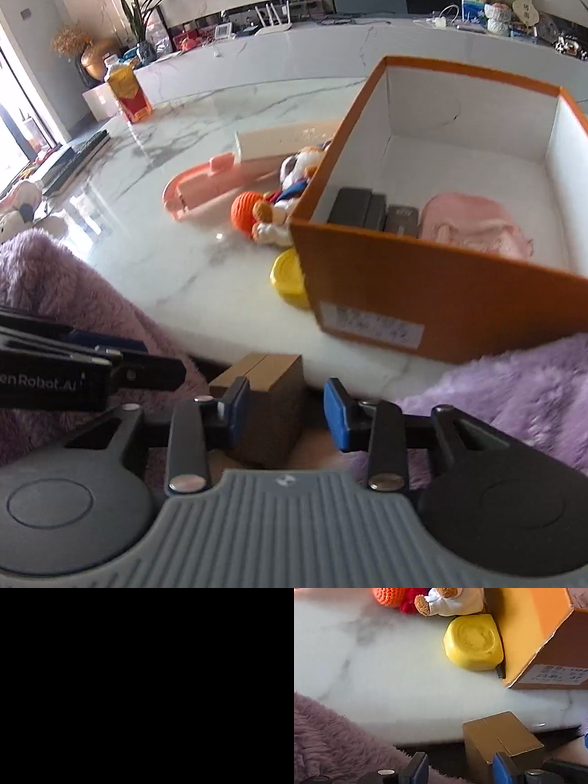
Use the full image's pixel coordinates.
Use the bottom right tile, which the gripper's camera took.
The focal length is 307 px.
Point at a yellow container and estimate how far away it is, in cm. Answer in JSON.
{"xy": [474, 642], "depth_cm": 26.6}
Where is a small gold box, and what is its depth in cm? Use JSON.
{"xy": [503, 741], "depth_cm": 21.4}
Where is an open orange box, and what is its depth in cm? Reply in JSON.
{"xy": [527, 593], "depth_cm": 23.1}
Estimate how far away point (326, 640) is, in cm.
25.2
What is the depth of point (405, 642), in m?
0.27
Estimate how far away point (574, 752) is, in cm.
24.5
